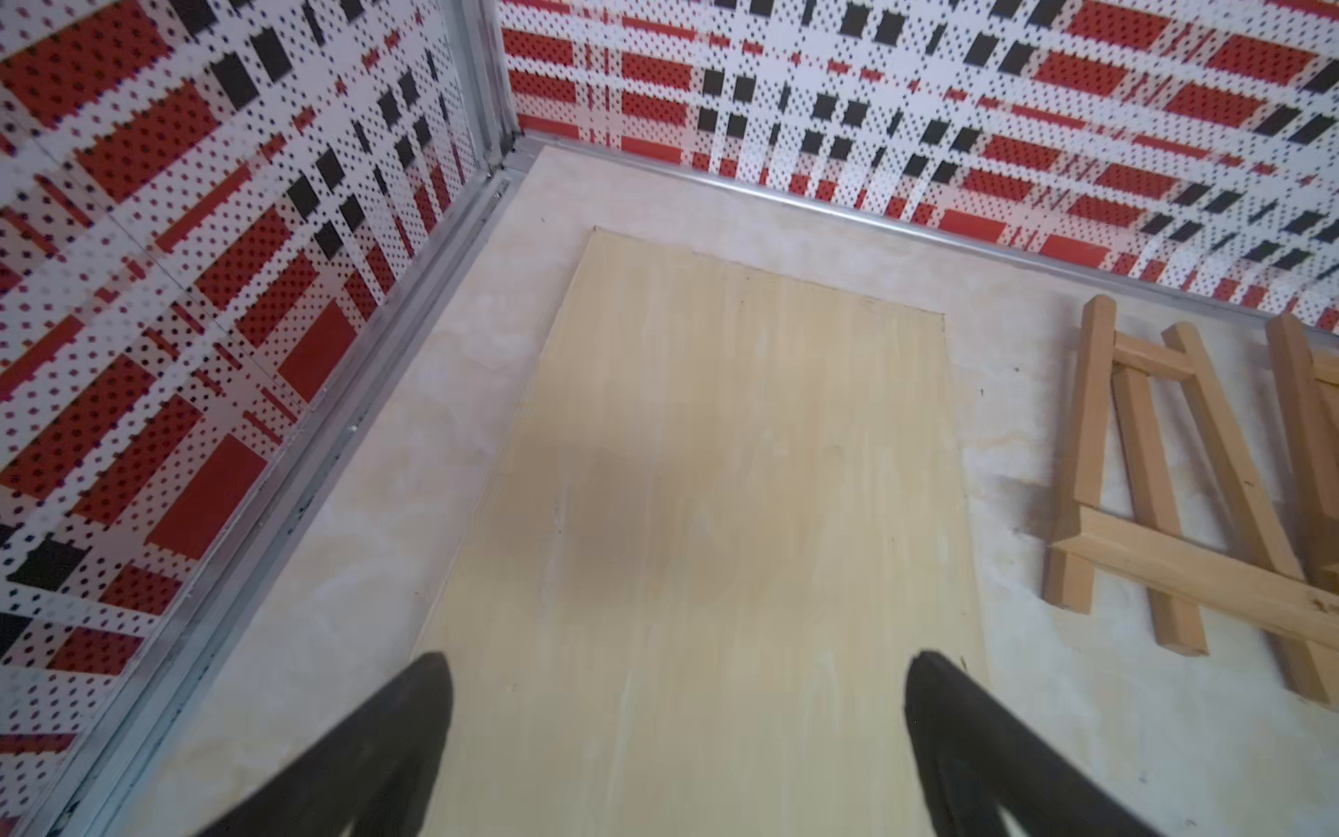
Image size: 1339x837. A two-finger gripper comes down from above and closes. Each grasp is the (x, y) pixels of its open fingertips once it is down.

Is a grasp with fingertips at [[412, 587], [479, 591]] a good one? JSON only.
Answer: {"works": true}

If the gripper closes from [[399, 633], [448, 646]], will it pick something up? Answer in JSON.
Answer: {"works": false, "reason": "slips"}

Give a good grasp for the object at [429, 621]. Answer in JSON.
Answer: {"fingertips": [[420, 586], [467, 598]]}

